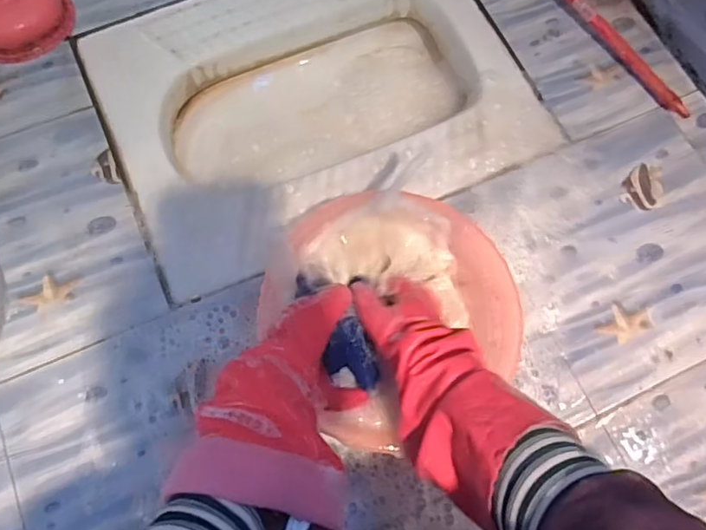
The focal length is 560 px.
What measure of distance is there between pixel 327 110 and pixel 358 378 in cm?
46.8

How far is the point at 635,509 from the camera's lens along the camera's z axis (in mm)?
314

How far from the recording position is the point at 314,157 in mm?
827

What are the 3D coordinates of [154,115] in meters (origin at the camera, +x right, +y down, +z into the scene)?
(-0.264, -0.198, 0.725)

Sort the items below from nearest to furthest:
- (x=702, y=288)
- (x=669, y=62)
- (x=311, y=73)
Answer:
(x=702, y=288)
(x=669, y=62)
(x=311, y=73)

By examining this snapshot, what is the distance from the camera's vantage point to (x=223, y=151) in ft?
2.651

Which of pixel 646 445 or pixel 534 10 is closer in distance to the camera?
pixel 646 445

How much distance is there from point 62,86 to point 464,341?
2.025ft

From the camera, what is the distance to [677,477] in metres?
0.631

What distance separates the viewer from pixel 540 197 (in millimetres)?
714

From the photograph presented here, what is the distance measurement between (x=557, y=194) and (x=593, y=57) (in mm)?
222

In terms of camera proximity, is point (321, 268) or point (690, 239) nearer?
point (321, 268)

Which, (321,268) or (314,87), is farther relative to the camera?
(314,87)

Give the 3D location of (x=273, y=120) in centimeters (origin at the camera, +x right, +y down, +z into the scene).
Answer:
(-12.5, -22.5, 85.2)

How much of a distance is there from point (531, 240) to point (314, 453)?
420mm

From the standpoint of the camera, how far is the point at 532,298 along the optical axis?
67.9 centimetres

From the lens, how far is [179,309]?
2.131 ft

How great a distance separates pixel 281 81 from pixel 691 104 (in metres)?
0.596

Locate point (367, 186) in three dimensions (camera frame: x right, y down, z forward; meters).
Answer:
(0.017, -0.103, 0.720)

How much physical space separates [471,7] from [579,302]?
0.442 metres

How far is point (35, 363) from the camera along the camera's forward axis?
0.621 meters

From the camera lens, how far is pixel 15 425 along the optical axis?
23.65 inches

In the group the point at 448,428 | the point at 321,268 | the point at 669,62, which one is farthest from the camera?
the point at 669,62
